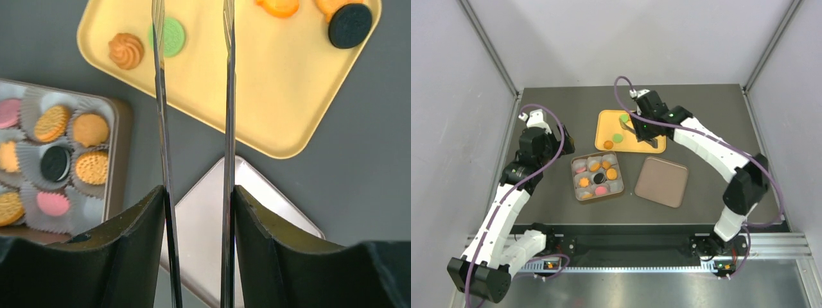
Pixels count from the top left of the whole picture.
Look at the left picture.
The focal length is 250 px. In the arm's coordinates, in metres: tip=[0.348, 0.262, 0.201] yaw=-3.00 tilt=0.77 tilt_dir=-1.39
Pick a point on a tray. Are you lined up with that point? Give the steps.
Tray: at (283, 89)
Spot straight below the gripper: (206, 156)
Error right in the picture ~ 0.094 m
Error up in the picture ~ 0.085 m
Picture right, in the arm's axes = (cos(yaw), sin(yaw)) = (cos(-3.00), sin(-3.00)) = (-0.990, -0.141)
Picture up, in the arm's axes = (-sin(yaw), cos(yaw)) = (0.141, -0.990)
Move = error right * picture right + error up * picture up = 0.094 * (-0.990, -0.141) + 0.085 * (0.141, -0.990) = (-0.081, -0.097) m
Goal = tip + move = (0.348, 0.262) + (-0.081, -0.097) = (0.267, 0.165) m
Length of the move = sqrt((-0.081)**2 + (-0.097)**2) = 0.126 m
Lined up (within 0.02 m)? 0.126 >= 0.02, so no
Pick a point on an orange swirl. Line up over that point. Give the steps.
Orange swirl: at (126, 50)
Spot straight below the gripper: (206, 156)
Error right in the picture ~ -0.095 m
Error up in the picture ~ 0.129 m
Picture right, in the arm's axes = (cos(yaw), sin(yaw)) = (cos(-3.00), sin(-3.00)) = (-0.990, -0.141)
Picture up, in the arm's axes = (-sin(yaw), cos(yaw)) = (0.141, -0.990)
Move = error right * picture right + error up * picture up = -0.095 * (-0.990, -0.141) + 0.129 * (0.141, -0.990) = (0.112, -0.114) m
Goal = tip + move = (0.348, 0.262) + (0.112, -0.114) = (0.460, 0.148) m
Length of the move = sqrt(0.112**2 + (-0.114)**2) = 0.160 m
Lined up already (within 0.02 m)? 0.160 >= 0.02, so no
